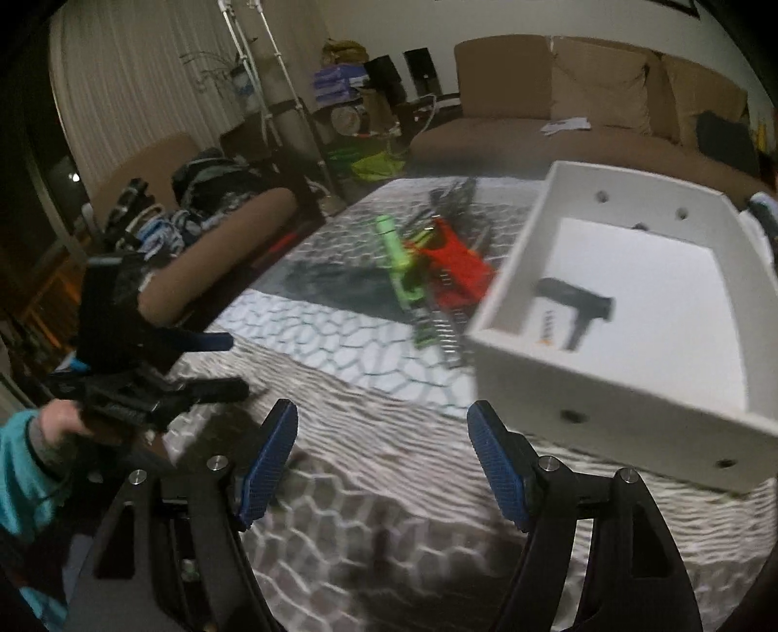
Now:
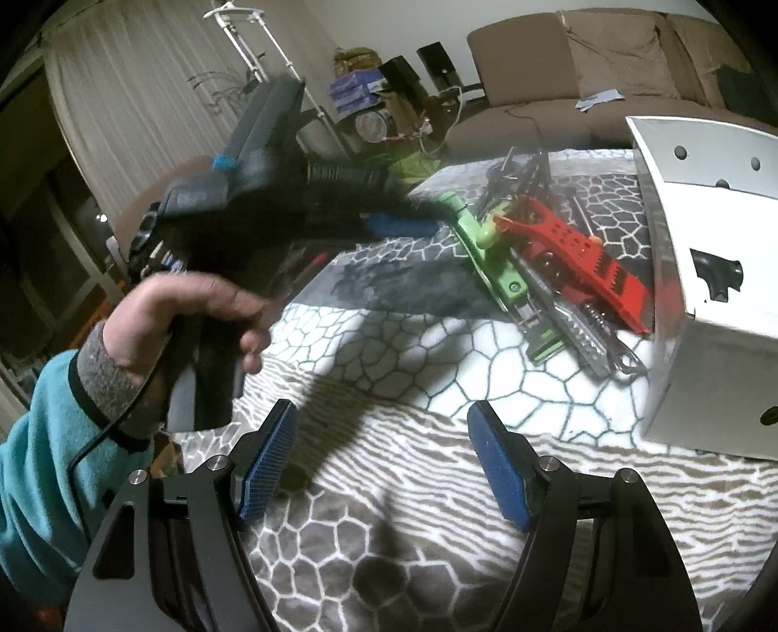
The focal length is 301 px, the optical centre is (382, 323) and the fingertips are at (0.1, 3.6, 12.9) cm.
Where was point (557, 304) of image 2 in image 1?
[437, 312]
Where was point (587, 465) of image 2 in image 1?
[432, 424]
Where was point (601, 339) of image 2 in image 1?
[460, 341]
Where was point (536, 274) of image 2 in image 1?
[431, 287]
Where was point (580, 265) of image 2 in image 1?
[465, 284]
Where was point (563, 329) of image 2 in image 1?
[436, 331]
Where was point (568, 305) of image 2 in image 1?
[444, 314]
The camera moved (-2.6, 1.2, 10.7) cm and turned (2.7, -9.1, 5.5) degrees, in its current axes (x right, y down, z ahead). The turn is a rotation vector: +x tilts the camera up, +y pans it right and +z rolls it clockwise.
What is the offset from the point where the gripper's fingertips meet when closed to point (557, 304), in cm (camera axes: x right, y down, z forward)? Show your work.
Same point in image 1: (437, 312)
Lens distortion: too large to triangulate
Estimated depth ≈ 19.8 cm
Right of the camera ≈ 13.2 cm
Down from the camera ≈ -1.5 cm
Offset = (right, down, depth) - fingertips = (13.2, -1.5, 19.8) - (0.1, 3.6, 12.9) = (13.1, -5.1, 6.9) cm
Between the fingers? no
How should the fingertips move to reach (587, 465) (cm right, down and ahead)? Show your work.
Same point in image 1: (432, 424)
Lens distortion: too large to triangulate
Estimated depth ≈ 13.0 cm
Right of the camera ≈ 11.9 cm
Down from the camera ≈ 8.2 cm
Offset = (right, down, depth) - fingertips = (11.9, 8.2, 13.0) - (0.1, 3.6, 12.9) = (11.8, 4.6, 0.1) cm
Between the fingers? no
